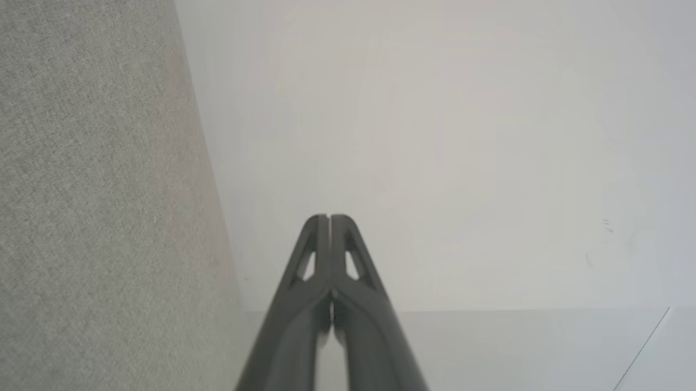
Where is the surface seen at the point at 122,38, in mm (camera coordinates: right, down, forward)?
(-141, -99, 243)

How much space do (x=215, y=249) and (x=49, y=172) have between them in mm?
236

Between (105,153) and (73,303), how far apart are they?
0.083 metres

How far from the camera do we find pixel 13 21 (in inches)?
6.20

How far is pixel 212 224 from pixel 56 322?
221mm

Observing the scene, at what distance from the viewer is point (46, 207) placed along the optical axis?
17.4 cm

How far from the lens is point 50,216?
0.579 ft

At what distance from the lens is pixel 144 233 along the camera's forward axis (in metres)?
0.260

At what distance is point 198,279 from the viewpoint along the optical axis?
0.349 m

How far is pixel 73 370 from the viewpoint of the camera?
0.189 metres

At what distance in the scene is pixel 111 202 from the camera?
0.225 meters

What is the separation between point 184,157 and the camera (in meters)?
0.331

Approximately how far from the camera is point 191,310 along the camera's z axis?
0.333 m

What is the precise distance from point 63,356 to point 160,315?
96 millimetres

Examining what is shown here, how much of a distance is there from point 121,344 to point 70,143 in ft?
0.391

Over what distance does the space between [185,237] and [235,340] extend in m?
0.187

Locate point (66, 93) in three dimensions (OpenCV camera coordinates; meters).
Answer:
(-0.137, -0.050, 0.189)

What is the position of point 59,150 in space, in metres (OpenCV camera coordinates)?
(-0.136, -0.021, 0.184)
